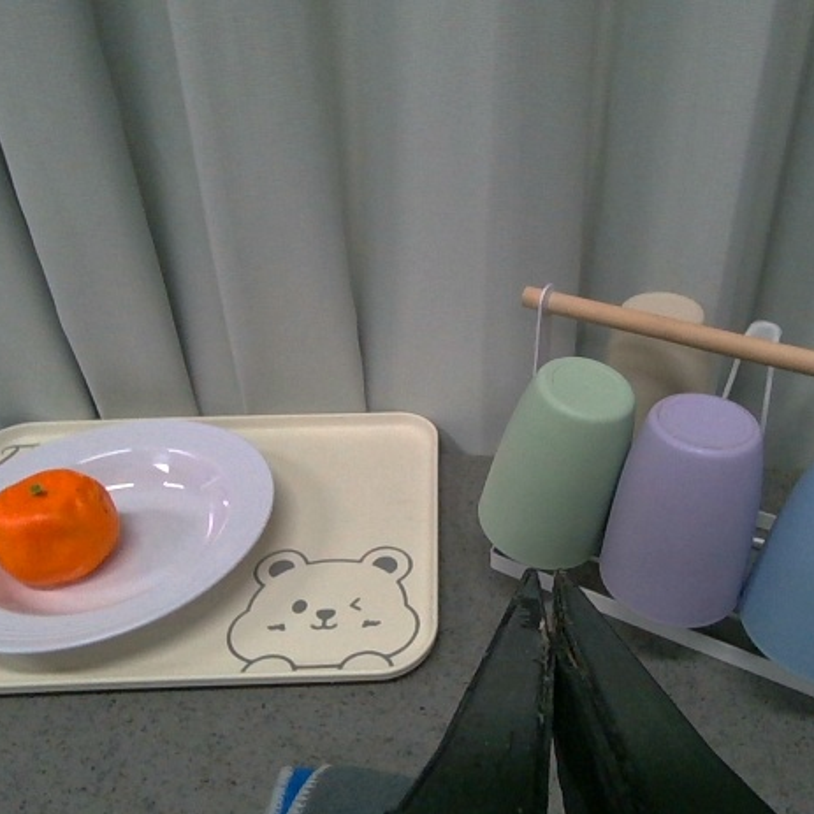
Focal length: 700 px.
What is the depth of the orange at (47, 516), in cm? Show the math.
Real size ≈ 7.4 cm
Edge pixels: (31, 477), (76, 582)
Size in pixels = √((76 - 31)² + (582 - 477)²) = 114 px
Depth = focal length × real size / size in pixels = 700 × 7.4 / 114 = 45.4 cm
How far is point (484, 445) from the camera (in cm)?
59.4
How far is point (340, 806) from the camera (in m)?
0.32
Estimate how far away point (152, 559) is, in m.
0.48
